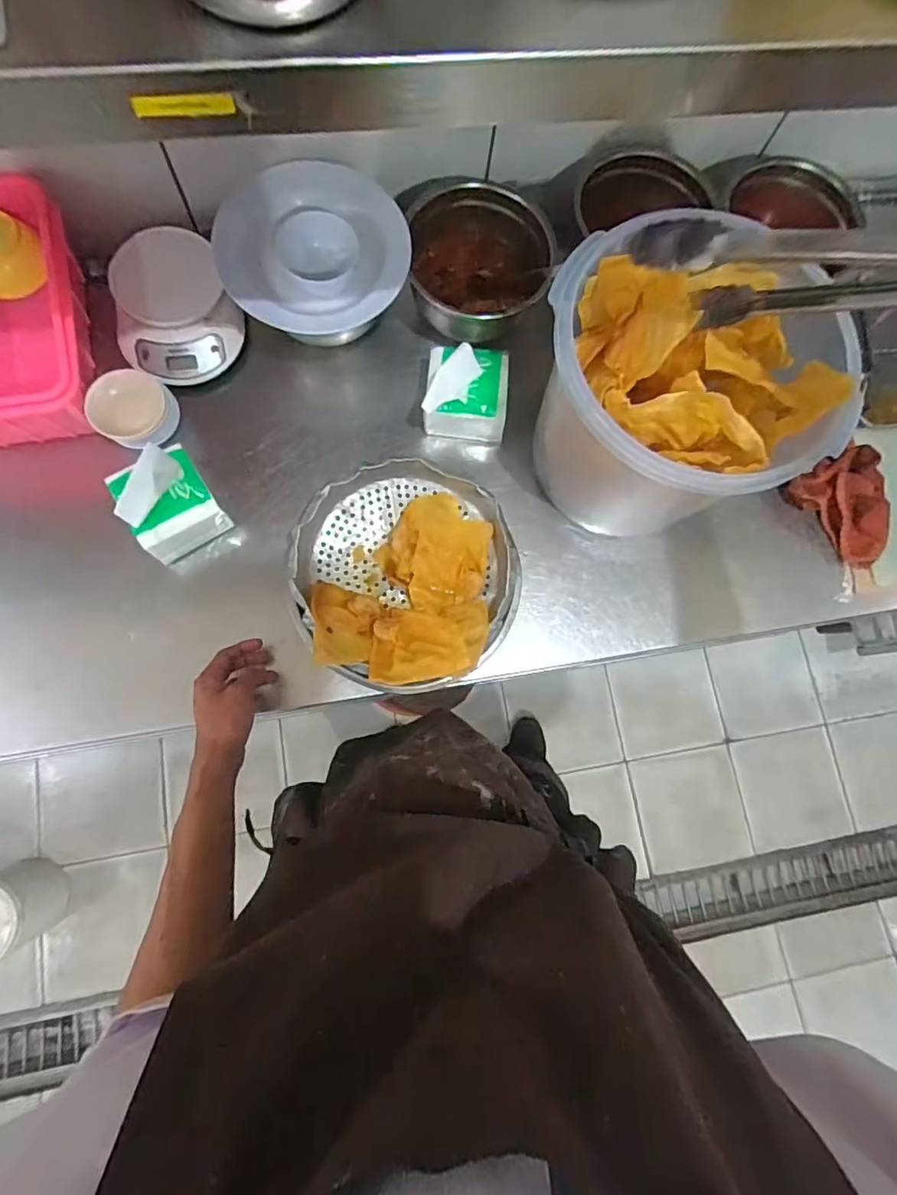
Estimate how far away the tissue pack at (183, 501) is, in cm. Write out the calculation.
Opposite edges: (134, 464), (195, 552)
Actual size ~ 12.4 cm
Size in the image = sqrt((195 - 134)**2 + (552 - 464)**2) = 107 px
Focal length ~ 550 px
Depth = focal length * actual size / size in the image = 550 * 12.4 / 107 = 63.7 cm
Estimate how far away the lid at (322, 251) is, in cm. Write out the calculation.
Opposite edges: (212, 251), (410, 251)
Actual size ~ 23.6 cm
Size in the image = 410 - 212 = 198 px
Depth = focal length * actual size / size in the image = 550 * 23.6 / 198 = 65.6 cm
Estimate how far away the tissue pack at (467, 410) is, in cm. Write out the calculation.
Opposite edges: (464, 343), (463, 441)
Actual size ~ 12.5 cm
Size in the image = sqrt((464 - 463)**2 + (441 - 343)**2) = 98 px
Depth = focal length * actual size / size in the image = 550 * 12.5 / 98 = 70.2 cm
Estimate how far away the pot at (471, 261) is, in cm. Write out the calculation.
Opposite edges: (480, 180), (480, 344)
Actual size ~ 21.0 cm
Size in the image = 344 - 180 = 164 px
Depth = focal length * actual size / size in the image = 550 * 21.0 / 164 = 70.4 cm
